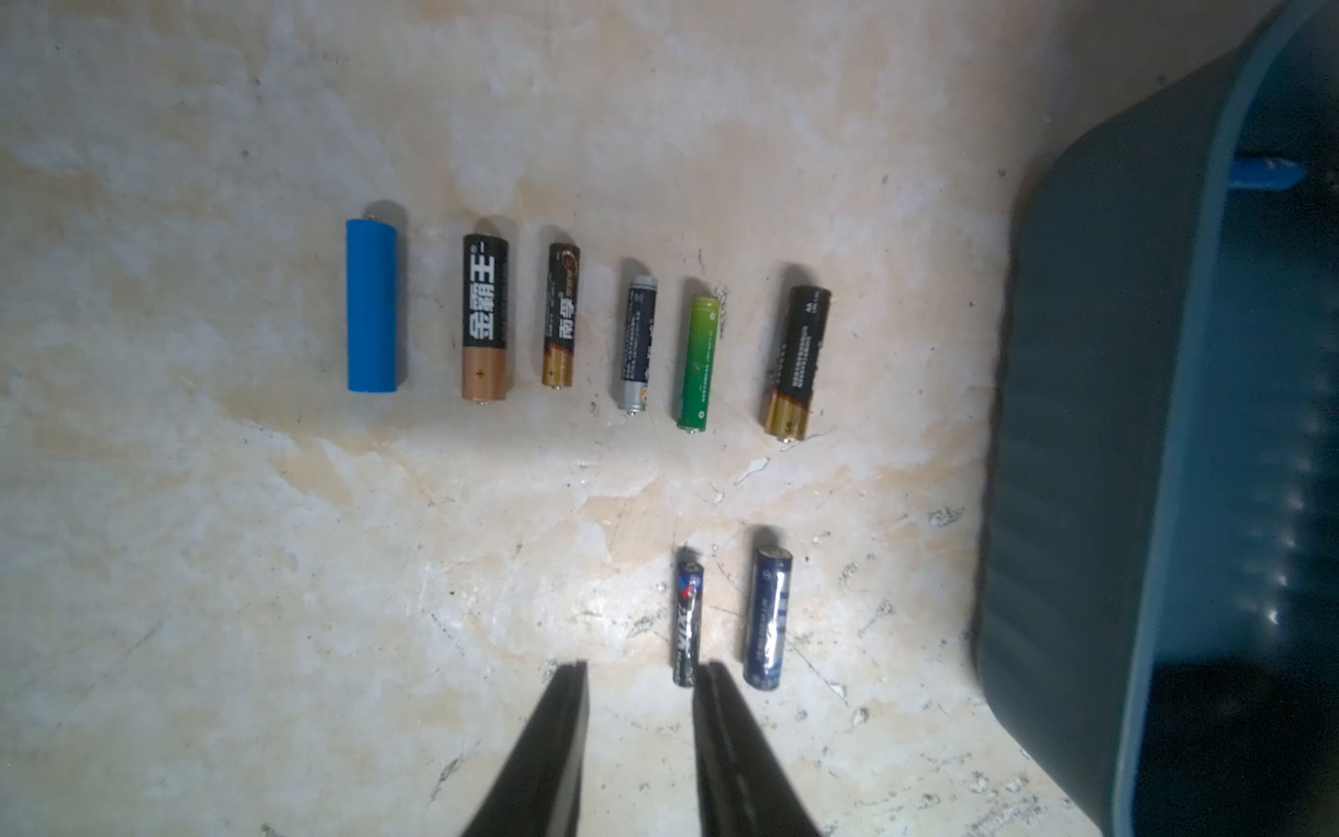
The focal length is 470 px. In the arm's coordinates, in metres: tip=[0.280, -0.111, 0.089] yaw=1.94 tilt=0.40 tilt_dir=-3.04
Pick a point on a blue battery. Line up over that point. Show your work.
Blue battery: at (369, 236)
Spot straight below the gripper: (630, 547)
Gap right in the picture ≈ -0.078 m
Gap up in the picture ≈ 0.097 m
Picture right, in the arm's axes = (cos(yaw), sin(yaw)) = (cos(1.94), sin(1.94)) = (-0.361, 0.933)
Picture up, in the arm's axes = (-sin(yaw), cos(yaw)) = (-0.933, -0.361)
Move = gap right * picture right + gap up * picture up = -0.078 * (-0.361, 0.933) + 0.097 * (-0.933, -0.361) = (-0.062, -0.108) m
Target = tip + move = (0.280, -0.111) + (-0.062, -0.108) = (0.218, -0.219) m
Length of the move = sqrt((-0.062)^2 + (-0.108)^2) = 0.125 m
Lined up to begin with (within 0.02 m)? 0.125 >= 0.02, so no
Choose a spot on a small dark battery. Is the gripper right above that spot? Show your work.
Small dark battery: at (690, 570)
Spot straight below the gripper: (630, 547)
Gap right in the picture ≈ 0.021 m
Gap up in the picture ≈ -0.007 m
Picture right, in the arm's axes = (cos(yaw), sin(yaw)) = (cos(1.94), sin(1.94)) = (-0.361, 0.933)
Picture up, in the arm's axes = (-sin(yaw), cos(yaw)) = (-0.933, -0.361)
Move = gap right * picture right + gap up * picture up = 0.021 * (-0.361, 0.933) + (-0.007) * (-0.933, -0.361) = (-0.001, 0.022) m
Target = tip + move = (0.280, -0.111) + (-0.001, 0.022) = (0.279, -0.089) m
Length of the move = sqrt((-0.001)^2 + 0.022^2) = 0.022 m
Lined up (within 0.02 m)? 0.022 >= 0.02, so no
